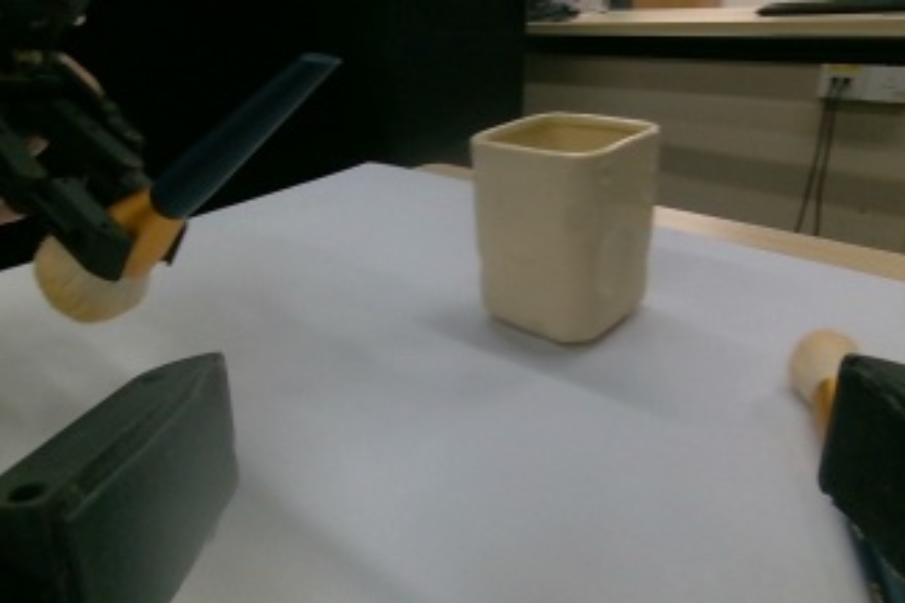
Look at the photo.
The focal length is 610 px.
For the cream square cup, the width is 9 centimeters.
